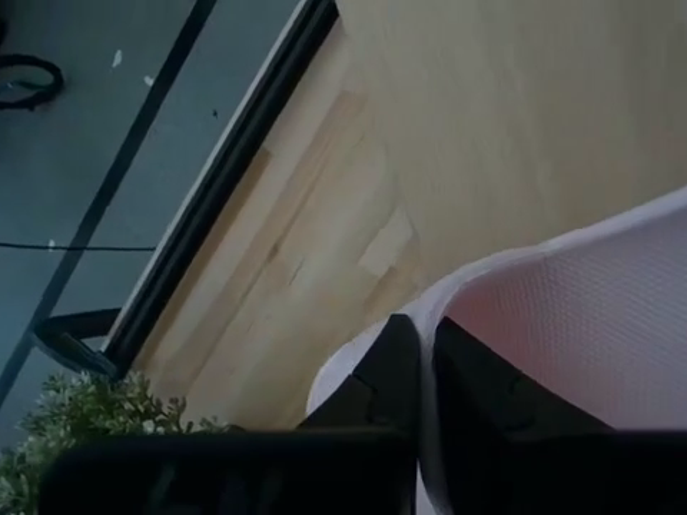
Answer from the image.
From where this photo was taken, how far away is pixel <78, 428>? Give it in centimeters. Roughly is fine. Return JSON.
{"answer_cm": 28}

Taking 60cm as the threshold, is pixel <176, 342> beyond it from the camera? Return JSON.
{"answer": false}

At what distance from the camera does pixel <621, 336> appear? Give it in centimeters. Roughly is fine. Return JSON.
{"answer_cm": 11}

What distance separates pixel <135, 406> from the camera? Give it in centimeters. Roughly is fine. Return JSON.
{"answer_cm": 30}

